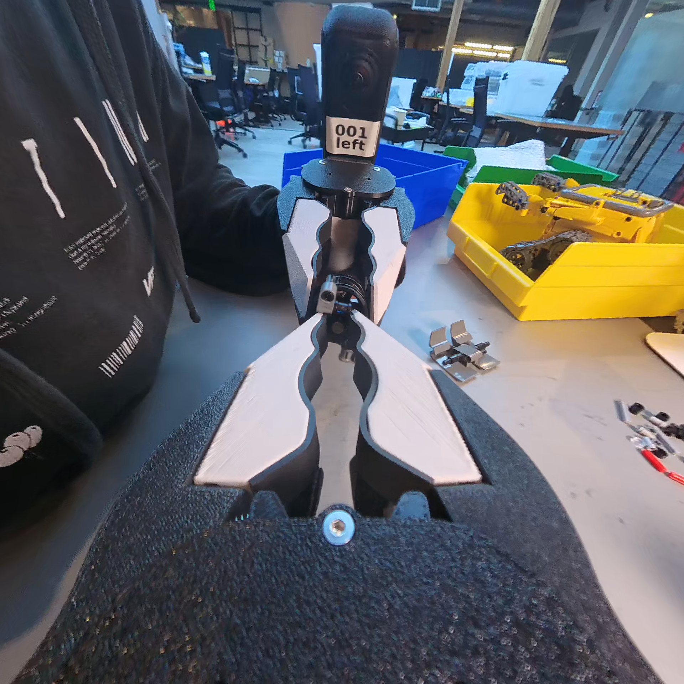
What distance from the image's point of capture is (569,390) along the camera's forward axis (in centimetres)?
26.6

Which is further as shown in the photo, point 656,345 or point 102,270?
point 656,345

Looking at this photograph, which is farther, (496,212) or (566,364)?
(496,212)

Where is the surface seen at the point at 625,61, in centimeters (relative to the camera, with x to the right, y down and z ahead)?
(392.6, -388.1, 397.5)

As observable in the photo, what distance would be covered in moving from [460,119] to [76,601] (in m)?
4.856

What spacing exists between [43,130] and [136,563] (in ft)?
0.709

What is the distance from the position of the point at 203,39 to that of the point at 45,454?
5.618 meters

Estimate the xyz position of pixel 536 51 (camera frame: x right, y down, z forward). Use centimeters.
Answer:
(265.0, -395.4, 390.5)

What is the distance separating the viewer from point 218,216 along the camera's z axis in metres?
0.319

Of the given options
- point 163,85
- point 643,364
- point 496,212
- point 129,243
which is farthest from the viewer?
point 496,212

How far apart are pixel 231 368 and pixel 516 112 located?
447.1 centimetres

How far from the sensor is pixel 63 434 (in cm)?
16.3

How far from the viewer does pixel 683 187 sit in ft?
11.144

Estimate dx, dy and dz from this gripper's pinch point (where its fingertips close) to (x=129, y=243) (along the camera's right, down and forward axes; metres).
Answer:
(-0.149, -0.054, 0.048)

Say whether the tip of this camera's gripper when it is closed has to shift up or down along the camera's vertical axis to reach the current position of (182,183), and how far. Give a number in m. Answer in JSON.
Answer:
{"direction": "up", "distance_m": 0.155}

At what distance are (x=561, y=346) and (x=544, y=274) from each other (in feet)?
0.282

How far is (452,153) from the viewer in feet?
2.275

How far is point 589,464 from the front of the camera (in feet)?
0.698

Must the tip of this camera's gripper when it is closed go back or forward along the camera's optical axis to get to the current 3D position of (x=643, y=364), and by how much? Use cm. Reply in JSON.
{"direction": "forward", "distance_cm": 14.8}

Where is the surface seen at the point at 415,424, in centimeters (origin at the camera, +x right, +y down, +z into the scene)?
(2.0, 2.2, 7.6)

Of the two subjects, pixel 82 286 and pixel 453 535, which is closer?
pixel 453 535

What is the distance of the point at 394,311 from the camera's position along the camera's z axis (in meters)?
0.343

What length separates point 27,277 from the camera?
0.138 m

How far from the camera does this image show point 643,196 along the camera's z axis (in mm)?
339

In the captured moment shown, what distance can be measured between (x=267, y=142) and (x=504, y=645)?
5.536 metres

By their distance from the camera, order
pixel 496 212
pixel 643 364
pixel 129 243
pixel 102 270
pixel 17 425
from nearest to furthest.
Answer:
1. pixel 17 425
2. pixel 102 270
3. pixel 129 243
4. pixel 643 364
5. pixel 496 212

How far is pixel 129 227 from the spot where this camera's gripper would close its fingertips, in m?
0.167
